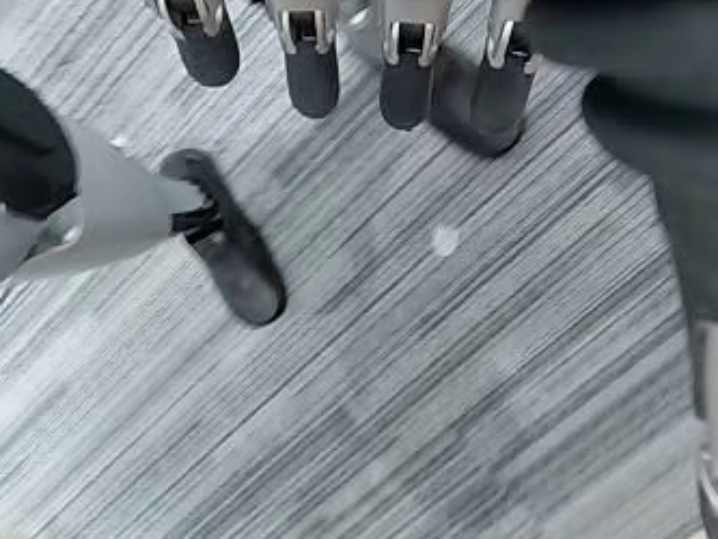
Question: how far away is the spot at [425, 283] from the camera in this shot
(Unit: inches) A rough figure will do. Answer in a sentence.
Answer: Seen from the camera, the spot at [425, 283] lies at a depth of 24 inches.

Question: Which of these two is further from the camera: the spot at [50, 119], the spot at [675, 423]? Answer in a sentence.
Answer: When the spot at [50, 119] and the spot at [675, 423] are compared by camera distance, the farther is the spot at [675, 423].

Question: The spot at [486, 320] to the spot at [50, 119], how far (inches)? A rough figure will do. Answer in a sentence.
Answer: The actual distance between the spot at [486, 320] and the spot at [50, 119] is close to 15 inches.

Question: Depth estimate for the spot at [430, 169], please. (Unit: inches) A rough figure will do. Answer in a sentence.
Answer: The z-distance from the camera to the spot at [430, 169] is 23 inches.

Question: Where along the depth axis is the spot at [486, 320], counting from the camera (inches)? A rough figure will do. Answer in a sentence.
Answer: Seen from the camera, the spot at [486, 320] lies at a depth of 23 inches.

Question: Using depth, how far is the spot at [425, 283] from the spot at [430, 169] (inches)? A rough figure will do. Answer in a sentence.
Answer: The spot at [425, 283] and the spot at [430, 169] sit about 4 inches from each other.

Question: The spot at [421, 529] — depth (inches)? A rough figure will do. Answer in a sentence.
Answer: The range from the camera to the spot at [421, 529] is 24 inches.

Question: Distance from the spot at [421, 529] to the spot at [675, 423] (inches)? A rough figure will do. Answer in a sentence.
Answer: A straight line from the spot at [675, 423] to the spot at [421, 529] would be 9 inches long.

